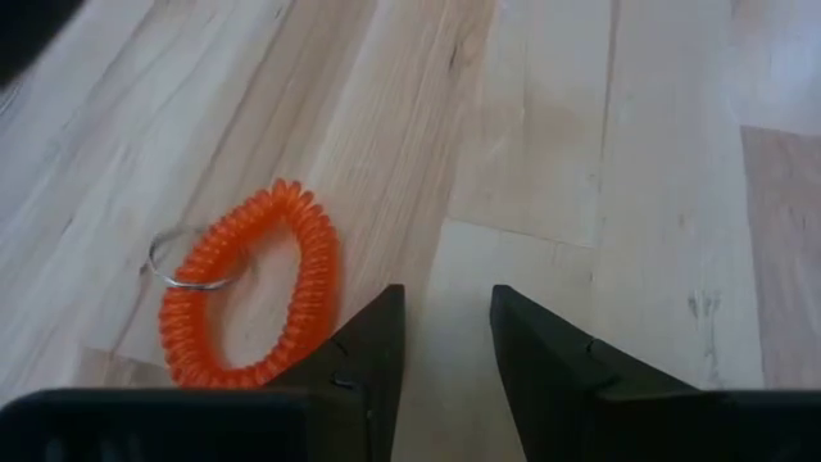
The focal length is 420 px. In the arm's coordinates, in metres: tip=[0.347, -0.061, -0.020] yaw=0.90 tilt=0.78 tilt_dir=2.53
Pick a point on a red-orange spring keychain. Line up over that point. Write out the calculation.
Red-orange spring keychain: pixel (280, 203)
Going straight down, the gripper lands at: (451, 307)
Error right in the image ≈ -0.045 m
Error up in the image ≈ 0.024 m
Image right, in the arm's axes = (cos(yaw), sin(yaw)) = (cos(0.90), sin(0.90)) = (0.622, 0.783)
Image up, in the arm's axes = (-sin(yaw), cos(yaw)) = (-0.783, 0.622)
Move = error right * image right + error up * image up = -0.045 * (0.622, 0.783) + 0.024 * (-0.783, 0.622) = (-0.047, -0.020) m
Target = tip + move = (0.347, -0.061) + (-0.047, -0.020) = (0.300, -0.081) m
Distance to move = sqrt((-0.047)^2 + (-0.020)^2) = 0.051 m
Lined up to begin with (within 0.02 m)? 0.051 >= 0.02, so no
